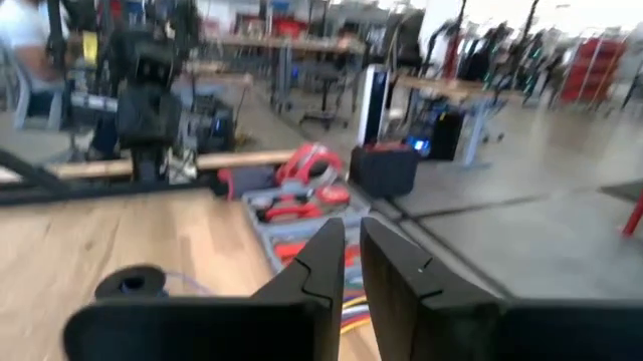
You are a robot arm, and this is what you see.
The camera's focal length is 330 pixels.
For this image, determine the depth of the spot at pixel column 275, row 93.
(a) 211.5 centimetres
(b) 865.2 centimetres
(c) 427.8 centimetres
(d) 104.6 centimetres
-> c
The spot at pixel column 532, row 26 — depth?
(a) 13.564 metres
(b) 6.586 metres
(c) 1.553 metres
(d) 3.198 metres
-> d
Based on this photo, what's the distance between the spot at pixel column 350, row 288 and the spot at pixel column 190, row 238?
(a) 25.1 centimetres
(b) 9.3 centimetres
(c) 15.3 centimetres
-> a
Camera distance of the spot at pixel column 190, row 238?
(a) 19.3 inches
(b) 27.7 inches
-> a
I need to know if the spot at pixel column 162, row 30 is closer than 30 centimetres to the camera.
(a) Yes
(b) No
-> b
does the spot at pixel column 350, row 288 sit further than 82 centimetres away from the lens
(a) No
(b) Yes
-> a
